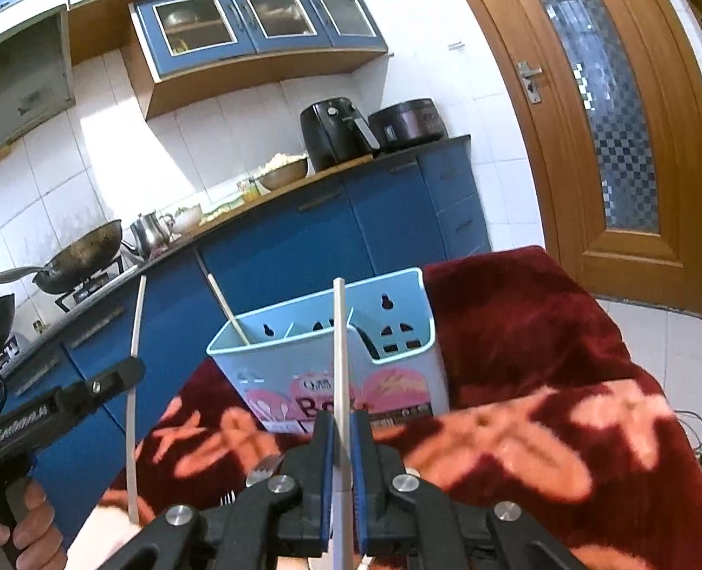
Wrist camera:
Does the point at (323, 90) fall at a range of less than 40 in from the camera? No
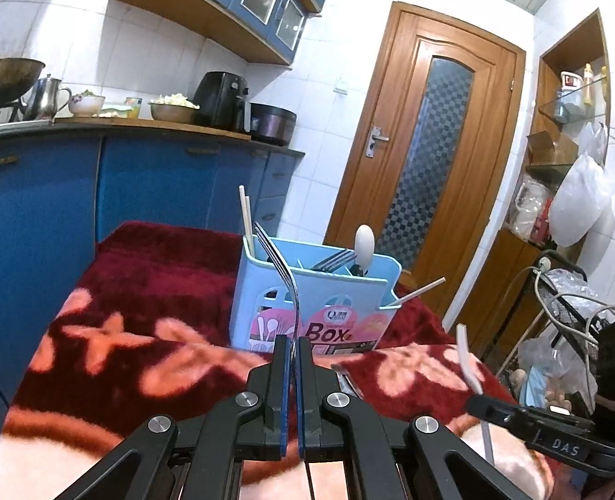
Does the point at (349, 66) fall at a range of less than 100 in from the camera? Yes
